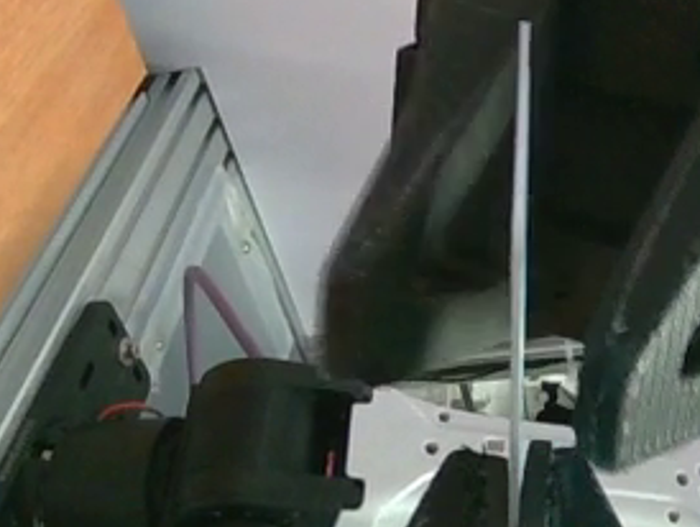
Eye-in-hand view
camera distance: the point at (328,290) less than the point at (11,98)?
Yep.
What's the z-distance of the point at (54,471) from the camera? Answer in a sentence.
Measured from the camera, the point at (54,471) is 18.9 in away.
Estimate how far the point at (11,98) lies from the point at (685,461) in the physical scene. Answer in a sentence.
The point at (685,461) and the point at (11,98) sit about 14.4 in from each other.
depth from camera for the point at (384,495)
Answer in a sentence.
The camera sees the point at (384,495) at a depth of 17.3 in.
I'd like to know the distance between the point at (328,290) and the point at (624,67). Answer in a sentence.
From the point at (328,290) to the point at (624,67) it is 3.0 in.
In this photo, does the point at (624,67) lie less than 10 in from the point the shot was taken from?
Yep.
